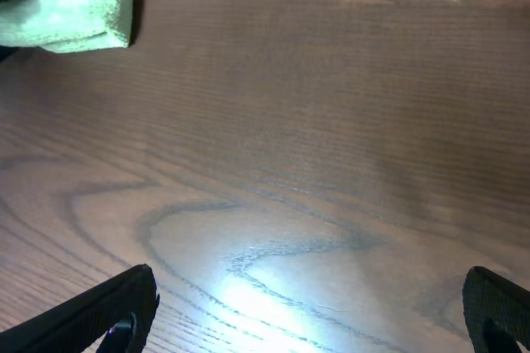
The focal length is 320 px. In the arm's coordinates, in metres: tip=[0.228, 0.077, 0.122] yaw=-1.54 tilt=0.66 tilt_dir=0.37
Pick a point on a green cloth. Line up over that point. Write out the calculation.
Green cloth: at (67, 25)
Going straight down, the gripper lands at: (354, 260)
Gap right in the picture: about -0.252 m
Gap up in the picture: about 0.202 m
Picture right, in the arm's axes = (cos(yaw), sin(yaw)) = (cos(-1.54), sin(-1.54)) = (0.031, -1.000)
Picture up, in the arm's axes = (-sin(yaw), cos(yaw)) = (1.000, 0.031)
Move = gap right * picture right + gap up * picture up = -0.252 * (0.031, -1.000) + 0.202 * (1.000, 0.031) = (0.194, 0.258) m
New position = tip + move = (0.228, 0.077) + (0.194, 0.258) = (0.422, 0.335) m
Distance to move = sqrt(0.194^2 + 0.258^2) = 0.323 m
Lined up to begin with (within 0.02 m)? 0.323 >= 0.02, so no
